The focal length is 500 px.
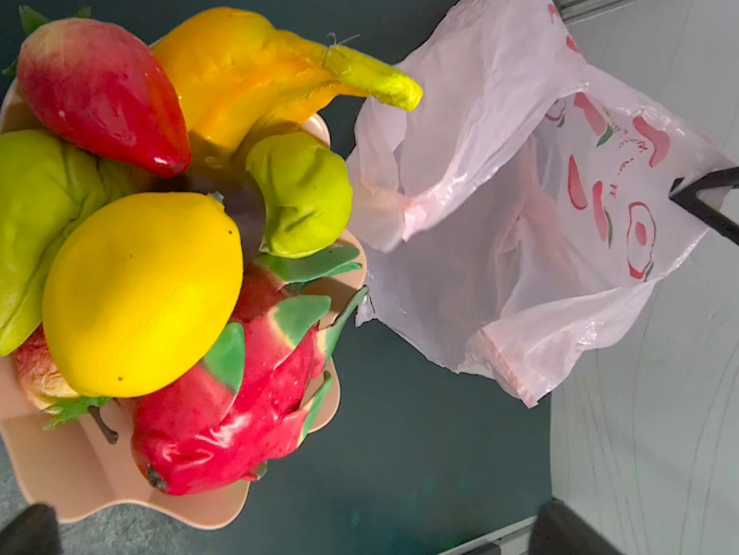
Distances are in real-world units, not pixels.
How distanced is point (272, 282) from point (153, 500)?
0.122 meters

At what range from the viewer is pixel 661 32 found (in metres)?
0.786

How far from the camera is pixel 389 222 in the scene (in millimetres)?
309

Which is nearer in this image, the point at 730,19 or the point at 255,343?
the point at 255,343

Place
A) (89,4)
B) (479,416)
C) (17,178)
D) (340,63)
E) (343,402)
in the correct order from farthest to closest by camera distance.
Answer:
(479,416) > (343,402) > (89,4) > (340,63) > (17,178)

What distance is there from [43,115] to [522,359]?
0.314 metres

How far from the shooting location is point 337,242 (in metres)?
0.328

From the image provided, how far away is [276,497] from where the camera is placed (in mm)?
383

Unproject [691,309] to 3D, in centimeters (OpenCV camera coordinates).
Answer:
(41.8, 3.7, 73.5)

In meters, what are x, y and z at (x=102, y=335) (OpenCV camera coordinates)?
(-0.093, 0.019, 0.162)

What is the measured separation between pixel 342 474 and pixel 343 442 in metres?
0.026

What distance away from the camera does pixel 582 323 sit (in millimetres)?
368

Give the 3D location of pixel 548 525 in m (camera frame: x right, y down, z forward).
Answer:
(0.032, 0.042, 0.099)

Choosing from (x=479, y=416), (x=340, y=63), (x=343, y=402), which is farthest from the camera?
(x=479, y=416)

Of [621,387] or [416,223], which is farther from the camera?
[621,387]

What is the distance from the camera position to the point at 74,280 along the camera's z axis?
165mm

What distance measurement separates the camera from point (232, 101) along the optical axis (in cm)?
24.4

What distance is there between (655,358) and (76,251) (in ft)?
2.528

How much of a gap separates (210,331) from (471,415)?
462mm

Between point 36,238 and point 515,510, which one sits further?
point 515,510

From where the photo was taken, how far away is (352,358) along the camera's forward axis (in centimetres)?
44.8

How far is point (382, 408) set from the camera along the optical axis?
479 millimetres

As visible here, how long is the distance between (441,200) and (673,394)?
1.912 feet
